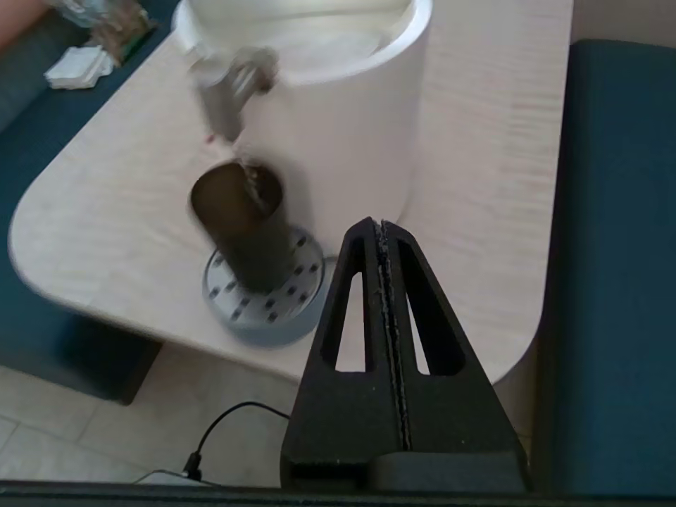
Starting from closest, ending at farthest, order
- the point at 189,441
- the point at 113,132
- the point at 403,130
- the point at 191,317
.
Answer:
the point at 403,130 < the point at 191,317 < the point at 113,132 < the point at 189,441

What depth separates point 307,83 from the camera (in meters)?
0.317

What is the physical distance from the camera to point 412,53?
0.336 meters

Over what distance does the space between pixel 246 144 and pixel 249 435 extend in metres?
0.934

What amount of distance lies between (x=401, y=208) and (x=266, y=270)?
0.184 m

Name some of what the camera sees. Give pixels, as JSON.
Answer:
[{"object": "cup", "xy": [241, 222]}]

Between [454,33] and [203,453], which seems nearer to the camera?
[454,33]

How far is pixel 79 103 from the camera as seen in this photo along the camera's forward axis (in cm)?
117.3

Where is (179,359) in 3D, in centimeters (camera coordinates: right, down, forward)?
(-43.9, 29.3, 124.5)

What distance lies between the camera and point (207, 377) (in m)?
1.208

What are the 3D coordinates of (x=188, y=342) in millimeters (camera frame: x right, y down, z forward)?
(-154, 92, 464)

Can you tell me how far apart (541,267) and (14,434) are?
4.407 feet

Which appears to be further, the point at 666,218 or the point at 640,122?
the point at 640,122

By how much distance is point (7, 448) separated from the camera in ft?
3.765

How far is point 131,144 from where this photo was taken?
63.2 cm

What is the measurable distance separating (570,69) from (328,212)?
105.3 centimetres

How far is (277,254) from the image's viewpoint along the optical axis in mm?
396

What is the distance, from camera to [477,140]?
0.600 m
